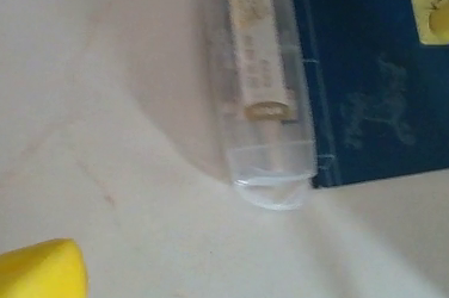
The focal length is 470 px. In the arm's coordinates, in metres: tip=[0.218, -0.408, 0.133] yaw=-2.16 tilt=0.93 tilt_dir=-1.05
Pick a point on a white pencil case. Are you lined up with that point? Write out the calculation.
White pencil case: pixel (259, 56)
Where the gripper would land if lowered straight down: (139, 255)
Gap right in the image: about 0.042 m
Gap up in the image: about 0.085 m
Image right, in the arm's axes = (cos(yaw), sin(yaw)) = (cos(-2.16), sin(-2.16)) = (-0.556, -0.831)
Image up, in the arm's axes = (-sin(yaw), cos(yaw)) = (0.831, -0.556)
Move = gap right * image right + gap up * image up = 0.042 * (-0.556, -0.831) + 0.085 * (0.831, -0.556) = (0.047, -0.082) m
New position = tip + move = (0.218, -0.408) + (0.047, -0.082) = (0.265, -0.490) m
Length of the move = sqrt(0.047^2 + (-0.082)^2) = 0.095 m
Lined up (within 0.02 m)? 0.095 >= 0.02, so no
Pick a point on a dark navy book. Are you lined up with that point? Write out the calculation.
Dark navy book: pixel (388, 42)
Where the gripper would land if lowered straight down: (139, 255)
Gap right in the image: about 0.128 m
Gap up in the image: about 0.113 m
Image right, in the arm's axes = (cos(yaw), sin(yaw)) = (cos(-2.16), sin(-2.16)) = (-0.556, -0.831)
Image up, in the arm's axes = (-sin(yaw), cos(yaw)) = (0.831, -0.556)
Move = gap right * image right + gap up * image up = 0.128 * (-0.556, -0.831) + 0.113 * (0.831, -0.556) = (0.023, -0.169) m
New position = tip + move = (0.218, -0.408) + (0.023, -0.169) = (0.241, -0.577) m
Length of the move = sqrt(0.023^2 + (-0.169)^2) = 0.171 m
Lined up (within 0.02 m)? 0.171 >= 0.02, so no
